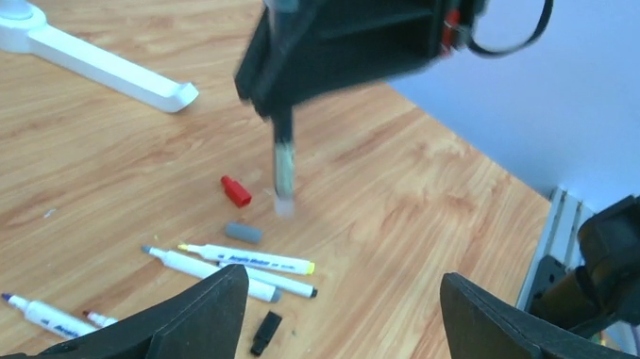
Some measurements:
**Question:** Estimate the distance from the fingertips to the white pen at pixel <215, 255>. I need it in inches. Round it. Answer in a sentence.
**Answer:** The white pen at pixel <215, 255> lies roughly 8 in from the fingertips.

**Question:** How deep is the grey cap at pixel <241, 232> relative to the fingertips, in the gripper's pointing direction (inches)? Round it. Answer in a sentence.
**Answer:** Only counting the approach direction, the grey cap at pixel <241, 232> is forward of the fingertip plane by 6 in.

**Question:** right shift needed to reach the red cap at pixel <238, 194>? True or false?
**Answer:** False

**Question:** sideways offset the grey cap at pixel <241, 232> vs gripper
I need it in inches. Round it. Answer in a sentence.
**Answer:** The lateral move that lines the hand up with the grey cap at pixel <241, 232> is 4 in left.

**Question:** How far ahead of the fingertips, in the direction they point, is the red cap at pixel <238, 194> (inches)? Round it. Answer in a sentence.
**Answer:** The red cap at pixel <238, 194> lies ahead of the gripper tips, along the gripper axis, by 7 in.

